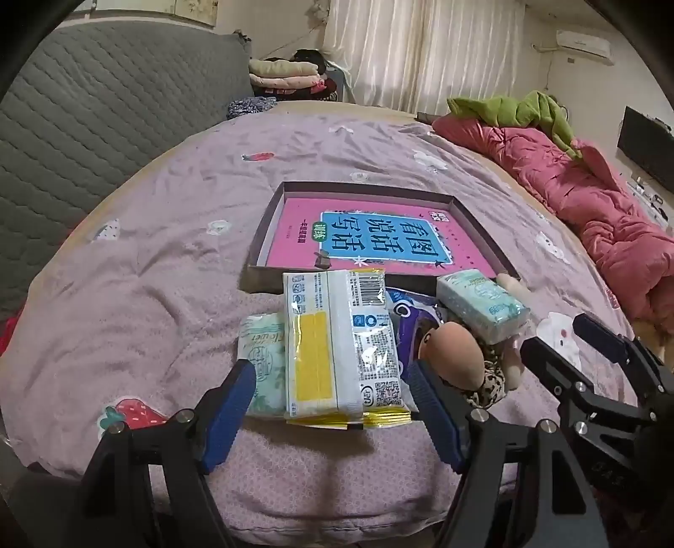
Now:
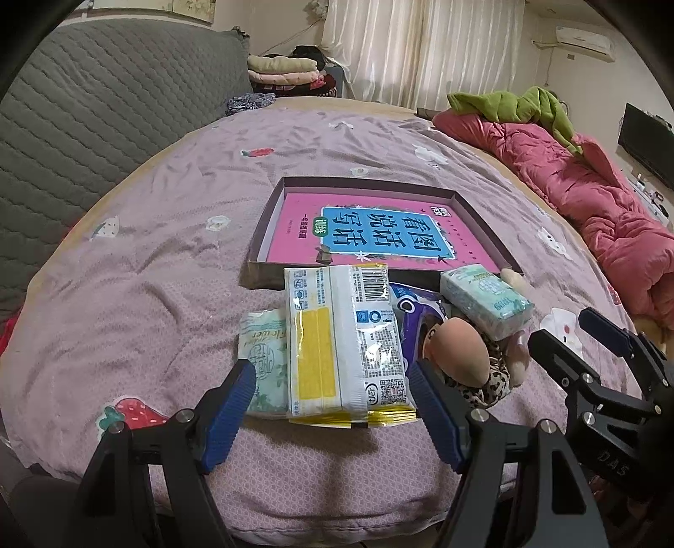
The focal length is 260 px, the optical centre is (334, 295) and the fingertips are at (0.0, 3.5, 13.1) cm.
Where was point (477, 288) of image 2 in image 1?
[473, 292]
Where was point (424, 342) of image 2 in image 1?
[420, 346]
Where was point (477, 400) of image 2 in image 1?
[472, 403]
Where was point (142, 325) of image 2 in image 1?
[143, 326]
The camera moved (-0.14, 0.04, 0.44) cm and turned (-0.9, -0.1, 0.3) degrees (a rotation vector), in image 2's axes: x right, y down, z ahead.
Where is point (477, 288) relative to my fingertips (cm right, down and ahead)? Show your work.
Match in image 1: (473, 292)
Lens distortion: too large to triangulate
Estimated depth ~ 18.5 cm
Right of the camera ~ 11.4 cm
Down from the camera ~ -0.6 cm
Offset = (right, down, depth) - fingertips = (11.4, -0.6, 18.5) - (0.0, 3.5, 13.1) = (11.4, -4.1, 5.4) cm
Between the fingers? no
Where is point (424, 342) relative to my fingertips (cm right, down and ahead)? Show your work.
Match in image 1: (420, 346)
Lens distortion: small
With the camera's turn undone = (420, 346) rotated by (0.9, 0.1, -0.3) degrees = (421, 341)
Disparity in x = 421 - 424 = -3 px, too small to triangulate
Estimated depth ~ 18.0 cm
Right of the camera ~ 6.6 cm
Down from the camera ~ 3.5 cm
Offset = (right, down, depth) - fingertips = (6.6, 3.5, 18.0) - (0.0, 3.5, 13.1) = (6.6, 0.0, 4.9) cm
Between the fingers? no
